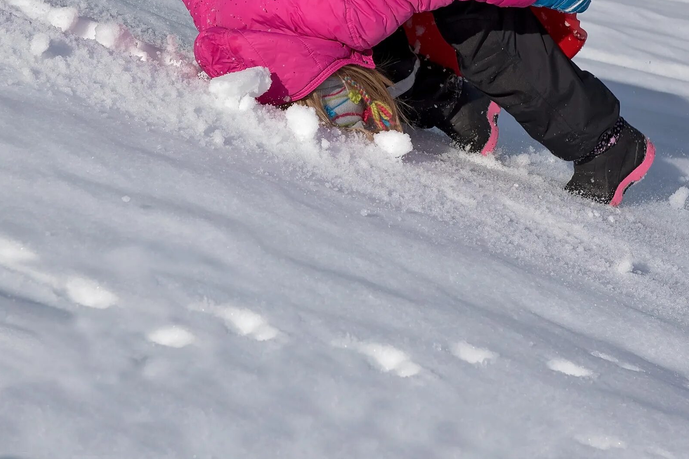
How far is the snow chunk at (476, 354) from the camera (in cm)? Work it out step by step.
Edge pixels: (450, 346), (492, 360)
Actual span ≈ 6.8 cm
Span in the image = √((492 - 450)² + (360 - 346)²) = 44 px
Focal length ≈ 3420 px
Depth = focal length × actual span / span in the image = 3420 × 6.8 / 44 = 528.5 cm
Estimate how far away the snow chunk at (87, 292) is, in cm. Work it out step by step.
Edge pixels: (63, 285), (117, 301)
Actual span ≈ 8.5 cm
Span in the image = √((117 - 63)² + (301 - 285)²) = 56 px
Depth = focal length × actual span / span in the image = 3420 × 8.5 / 56 = 519.1 cm
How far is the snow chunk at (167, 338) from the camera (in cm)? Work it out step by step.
Edge pixels: (147, 334), (194, 340)
Actual span ≈ 7.3 cm
Span in the image = √((194 - 147)² + (340 - 334)²) = 47 px
Depth = focal length × actual span / span in the image = 3420 × 7.3 / 47 = 531.2 cm
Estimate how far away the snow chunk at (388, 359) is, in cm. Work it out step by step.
Edge pixels: (356, 343), (418, 373)
Actual span ≈ 10.6 cm
Span in the image = √((418 - 356)² + (373 - 343)²) = 69 px
Depth = focal length × actual span / span in the image = 3420 × 10.6 / 69 = 525.4 cm
